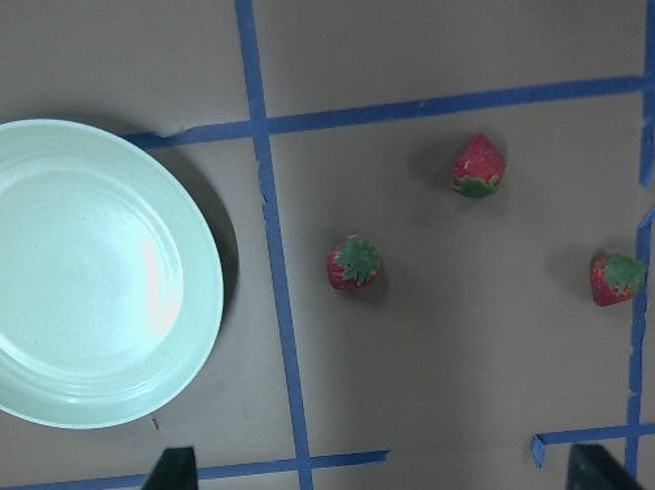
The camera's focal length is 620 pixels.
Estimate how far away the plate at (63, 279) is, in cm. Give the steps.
Actual size ≈ 19.5 cm
Edges: (63, 121), (63, 426)
Apparent size = 426 − 121 = 305 px
Depth = focal length × actual size ÷ apparent size = 620 × 19.5 ÷ 305 = 39.6 cm
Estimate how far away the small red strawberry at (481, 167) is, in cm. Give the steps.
Actual size ≈ 3.1 cm
Edges: (462, 194), (495, 149)
Apparent size = √((495 − 462)² + (194 − 149)²) = 56 px
Depth = focal length × actual size ÷ apparent size = 620 × 3.1 ÷ 56 = 34.3 cm
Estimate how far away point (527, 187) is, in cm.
38.7
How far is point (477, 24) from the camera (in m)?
0.357
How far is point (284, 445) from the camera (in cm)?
44.4
